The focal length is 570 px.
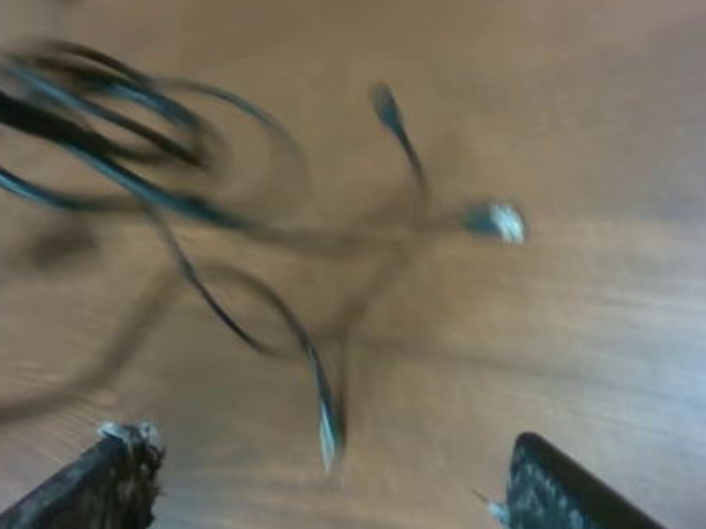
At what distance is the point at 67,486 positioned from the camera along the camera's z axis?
0.233 ft

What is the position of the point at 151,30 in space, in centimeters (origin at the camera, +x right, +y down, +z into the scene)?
(-24.1, -27.9, 66.1)

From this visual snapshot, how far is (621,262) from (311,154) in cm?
23.7

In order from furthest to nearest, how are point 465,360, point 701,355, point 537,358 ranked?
point 465,360 > point 537,358 > point 701,355

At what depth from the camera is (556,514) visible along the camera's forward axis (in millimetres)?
77

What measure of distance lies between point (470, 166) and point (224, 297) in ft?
0.730

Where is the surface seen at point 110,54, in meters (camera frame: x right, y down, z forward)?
(-0.314, -0.272, 0.719)

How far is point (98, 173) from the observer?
64.9 cm

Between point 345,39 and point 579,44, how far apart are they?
0.620ft

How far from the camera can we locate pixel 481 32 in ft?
1.170

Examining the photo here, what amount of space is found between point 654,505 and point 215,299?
1.077ft

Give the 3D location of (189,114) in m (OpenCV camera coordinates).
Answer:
(-0.161, -0.148, 0.551)

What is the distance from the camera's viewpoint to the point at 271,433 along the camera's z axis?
38.5 centimetres

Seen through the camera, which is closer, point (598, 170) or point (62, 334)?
point (598, 170)

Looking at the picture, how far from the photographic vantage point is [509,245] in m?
0.311

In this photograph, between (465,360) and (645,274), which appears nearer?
(645,274)

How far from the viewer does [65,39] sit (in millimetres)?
844

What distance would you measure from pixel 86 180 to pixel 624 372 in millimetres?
620

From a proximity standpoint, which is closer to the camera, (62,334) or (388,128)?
(388,128)

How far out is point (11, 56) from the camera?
2.760 feet

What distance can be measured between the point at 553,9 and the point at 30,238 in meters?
0.685

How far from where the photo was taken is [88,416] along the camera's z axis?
0.534 metres

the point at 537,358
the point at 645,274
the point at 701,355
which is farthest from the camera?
the point at 537,358
